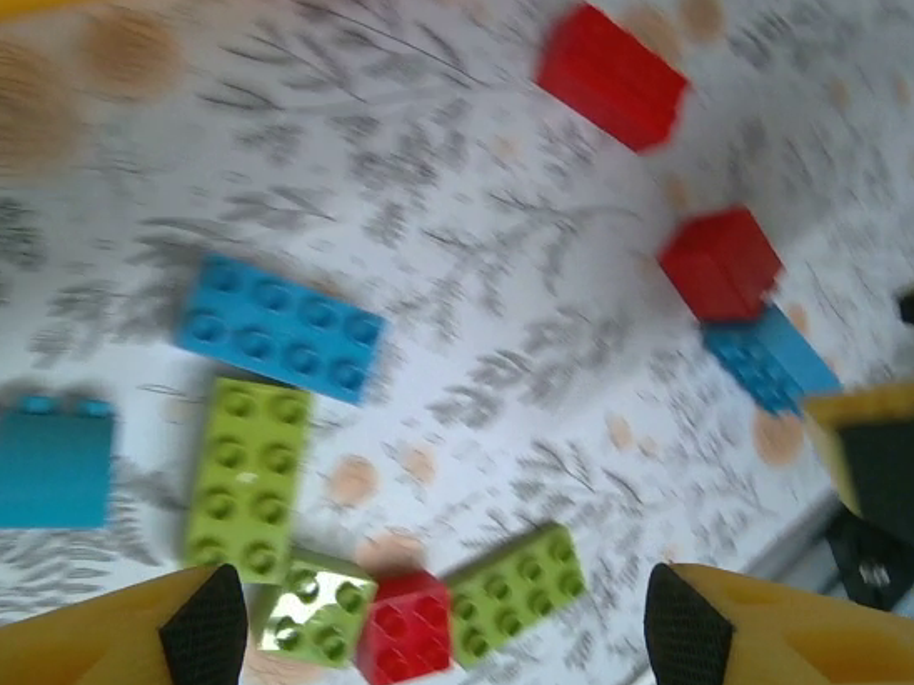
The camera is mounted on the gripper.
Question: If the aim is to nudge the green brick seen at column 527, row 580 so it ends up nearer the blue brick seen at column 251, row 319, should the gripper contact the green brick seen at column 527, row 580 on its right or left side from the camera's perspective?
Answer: Right.

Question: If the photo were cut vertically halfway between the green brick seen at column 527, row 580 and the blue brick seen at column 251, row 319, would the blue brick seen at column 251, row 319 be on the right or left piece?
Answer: Left.

